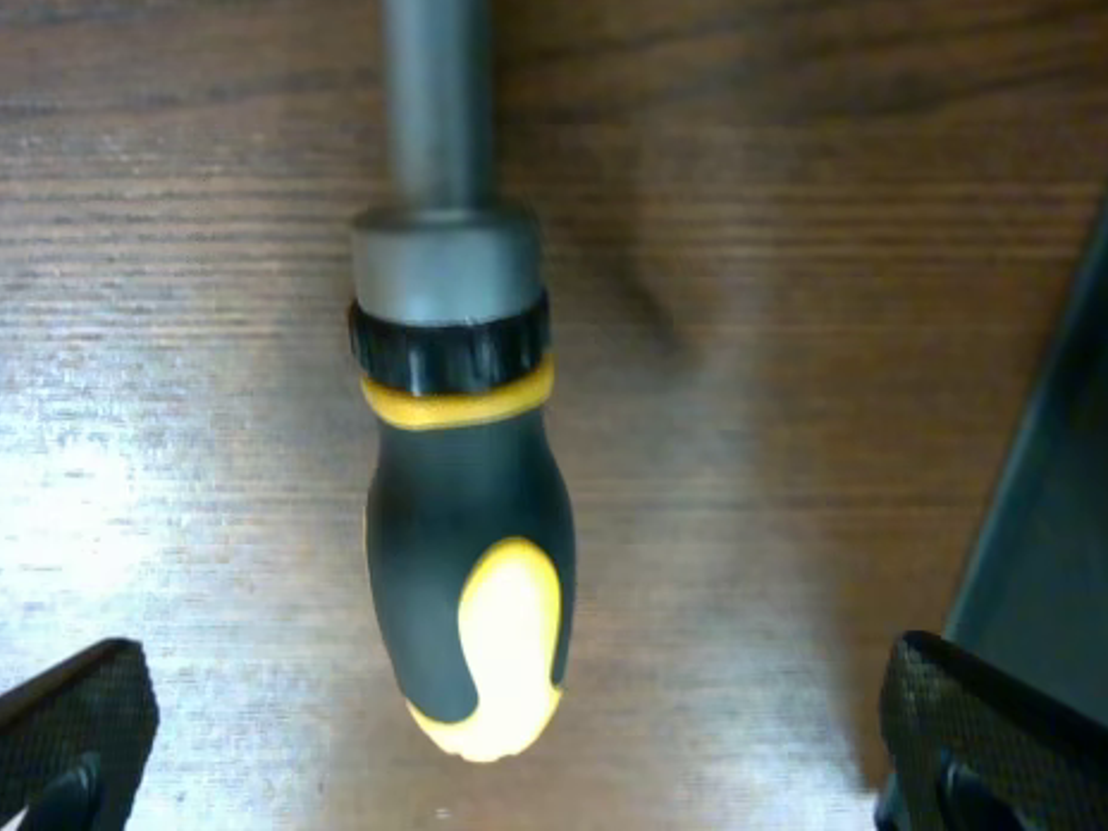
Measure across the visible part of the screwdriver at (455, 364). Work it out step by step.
True size ~ 2.2 cm
Edges: (365, 371), (551, 358)
Size in the image = sqrt((551 - 365)**2 + (371 - 358)**2) = 186 px
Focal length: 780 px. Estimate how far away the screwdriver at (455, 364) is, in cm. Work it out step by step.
Distance = focal length * true size / size in the image = 780 * 2.2 / 186 = 9.2 cm
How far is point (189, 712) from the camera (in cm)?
15.7
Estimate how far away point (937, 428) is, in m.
0.119
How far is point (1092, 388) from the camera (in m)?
0.107
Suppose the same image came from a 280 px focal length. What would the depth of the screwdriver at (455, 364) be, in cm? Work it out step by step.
Distance = focal length * true size / size in the image = 280 * 2.2 / 186 = 3.3 cm
